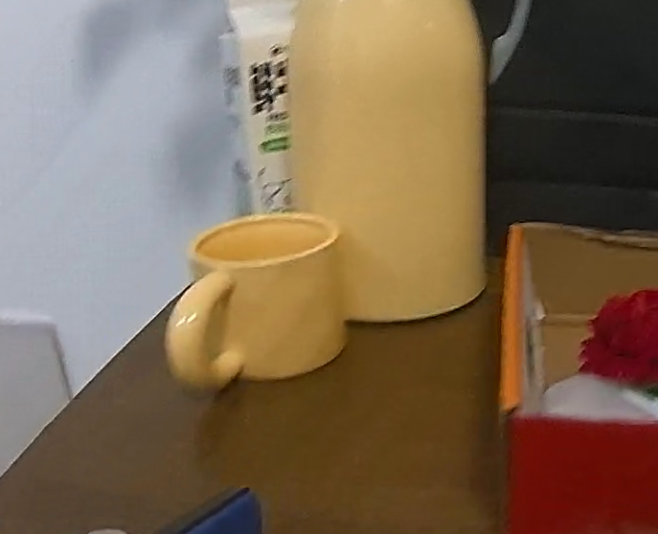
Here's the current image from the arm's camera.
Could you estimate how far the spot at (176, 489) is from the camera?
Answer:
34.2 centimeters
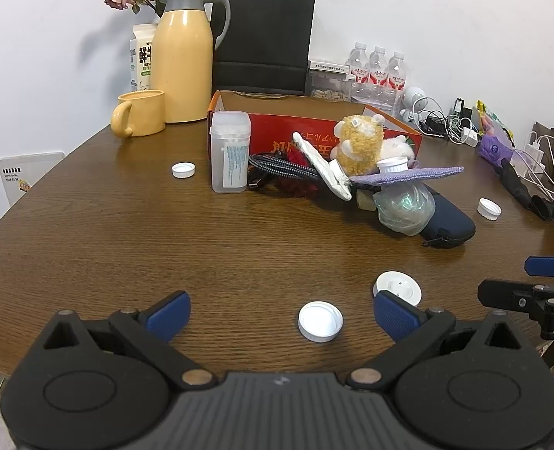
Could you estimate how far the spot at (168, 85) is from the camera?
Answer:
51.3 centimeters
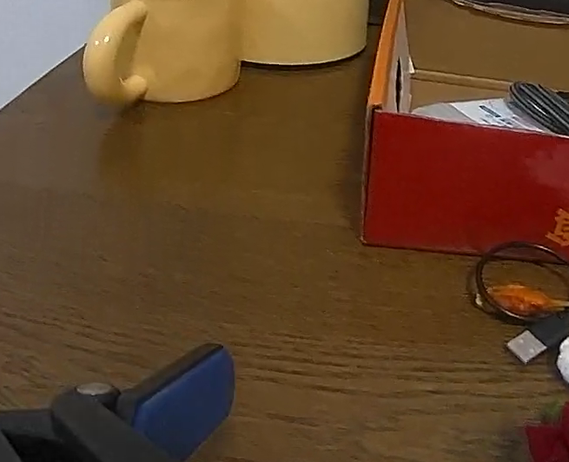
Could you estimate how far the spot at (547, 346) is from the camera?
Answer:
24.2 centimeters
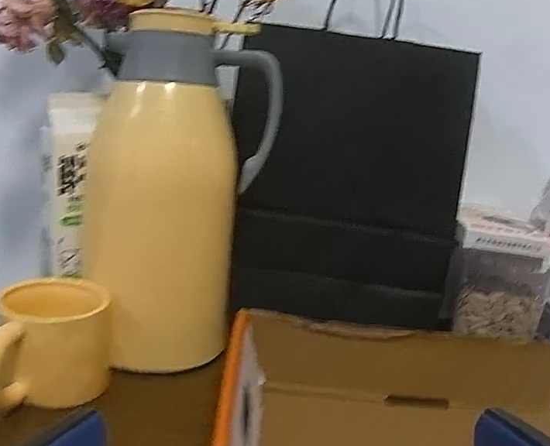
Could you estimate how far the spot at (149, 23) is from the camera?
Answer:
46.4 centimeters
